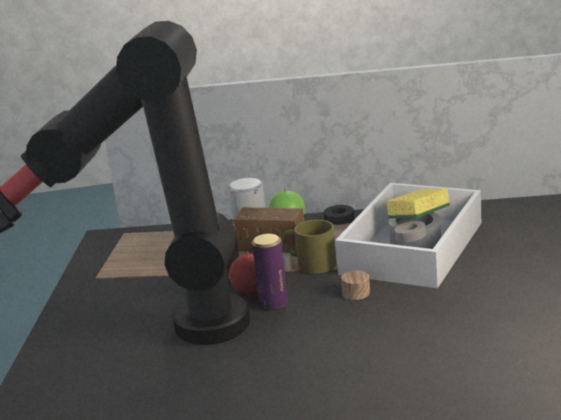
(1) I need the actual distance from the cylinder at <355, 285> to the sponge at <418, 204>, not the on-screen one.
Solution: Just about 0.24 metres.
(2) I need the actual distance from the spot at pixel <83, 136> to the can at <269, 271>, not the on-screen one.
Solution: Approximately 0.41 metres.
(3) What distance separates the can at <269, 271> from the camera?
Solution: The can at <269, 271> sits about 1.66 metres away.
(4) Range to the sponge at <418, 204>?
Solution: The depth is 1.82 metres.
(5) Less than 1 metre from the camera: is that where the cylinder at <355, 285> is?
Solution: No.
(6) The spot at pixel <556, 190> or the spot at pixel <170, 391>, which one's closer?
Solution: The spot at pixel <170, 391> is closer.
